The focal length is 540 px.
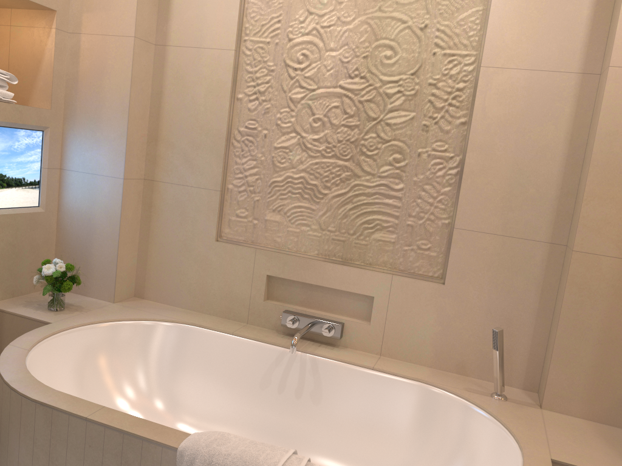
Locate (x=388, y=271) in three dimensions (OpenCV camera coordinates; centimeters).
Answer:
(33, 17, 230)

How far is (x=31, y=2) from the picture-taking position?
2344mm

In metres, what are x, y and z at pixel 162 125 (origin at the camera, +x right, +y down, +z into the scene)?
(-0.71, -0.52, 2.58)

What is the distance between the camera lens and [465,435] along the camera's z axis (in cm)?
197

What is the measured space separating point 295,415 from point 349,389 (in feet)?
0.82

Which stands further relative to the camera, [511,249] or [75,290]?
[75,290]

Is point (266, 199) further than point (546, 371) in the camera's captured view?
Yes

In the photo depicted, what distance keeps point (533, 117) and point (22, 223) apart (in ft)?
7.34

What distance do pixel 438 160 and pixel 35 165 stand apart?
5.98ft

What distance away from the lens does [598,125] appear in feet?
6.08

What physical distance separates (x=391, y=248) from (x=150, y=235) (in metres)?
1.19

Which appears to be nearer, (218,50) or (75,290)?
(218,50)

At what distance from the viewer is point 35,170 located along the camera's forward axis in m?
2.50

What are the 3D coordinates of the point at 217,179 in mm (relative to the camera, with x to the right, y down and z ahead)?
(-435, -248, 2513)

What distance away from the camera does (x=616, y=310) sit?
1.89 meters

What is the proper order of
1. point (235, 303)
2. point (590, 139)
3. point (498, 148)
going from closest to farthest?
1. point (590, 139)
2. point (498, 148)
3. point (235, 303)

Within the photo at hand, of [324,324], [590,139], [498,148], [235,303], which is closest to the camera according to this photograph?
[590,139]

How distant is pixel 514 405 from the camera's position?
1998mm

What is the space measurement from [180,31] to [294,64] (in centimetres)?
59

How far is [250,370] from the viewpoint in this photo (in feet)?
7.62

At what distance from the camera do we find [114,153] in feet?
8.22

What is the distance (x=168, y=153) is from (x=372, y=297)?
118 cm

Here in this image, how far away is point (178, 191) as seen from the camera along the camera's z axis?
259 centimetres
